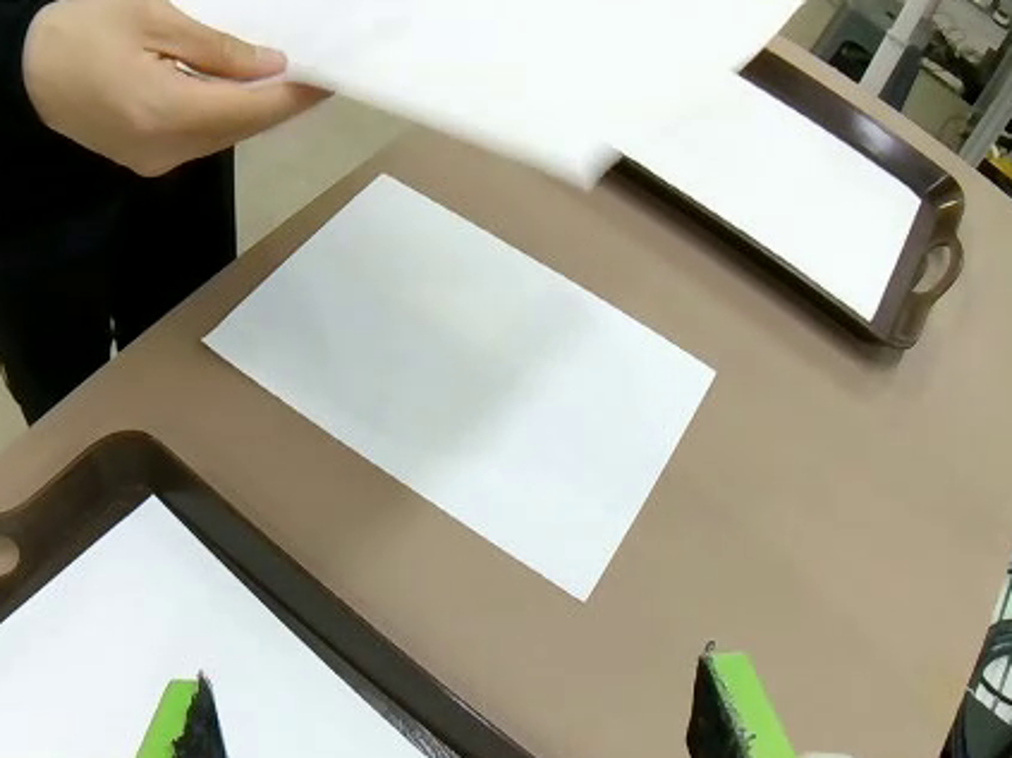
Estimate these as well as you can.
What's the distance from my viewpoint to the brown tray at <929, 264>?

About 69cm.

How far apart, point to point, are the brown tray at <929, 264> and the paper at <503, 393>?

About 45cm.

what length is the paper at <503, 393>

About 30cm.

